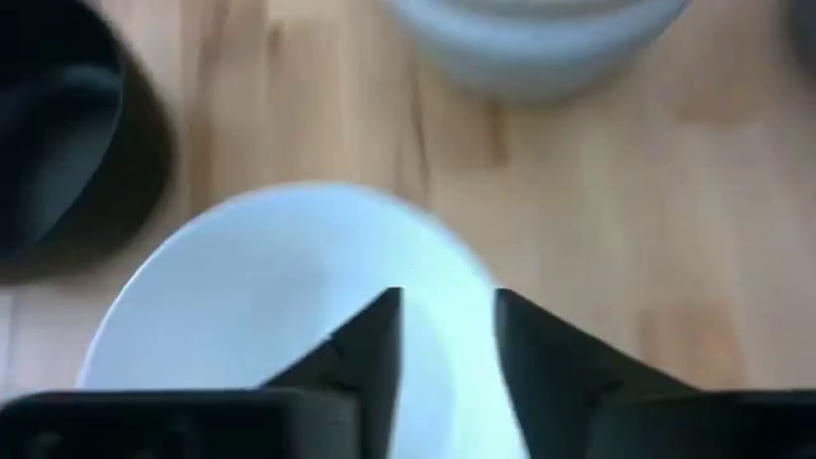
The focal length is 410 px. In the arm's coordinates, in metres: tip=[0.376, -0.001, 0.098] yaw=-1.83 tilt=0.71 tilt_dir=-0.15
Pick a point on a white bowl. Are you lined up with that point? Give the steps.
White bowl: pixel (276, 265)
Going straight down, the gripper lands at: (451, 339)
Offset right in the picture ≈ -0.081 m
Offset up in the picture ≈ 0.033 m
Picture right, in the arm's axes = (cos(yaw), sin(yaw)) = (cos(-1.83), sin(-1.83)) = (-0.256, -0.967)
Picture up, in the arm's axes = (-sin(yaw), cos(yaw)) = (0.967, -0.256)
Move = offset right * picture right + offset up * picture up = -0.081 * (-0.256, -0.967) + 0.033 * (0.967, -0.256) = (0.053, 0.070) m
Target = tip + move = (0.376, -0.001) + (0.053, 0.070) = (0.429, 0.069) m
Distance to move = sqrt(0.053^2 + 0.070^2) = 0.088 m
Lined up (within 0.02 m)? 0.088 >= 0.02, so no
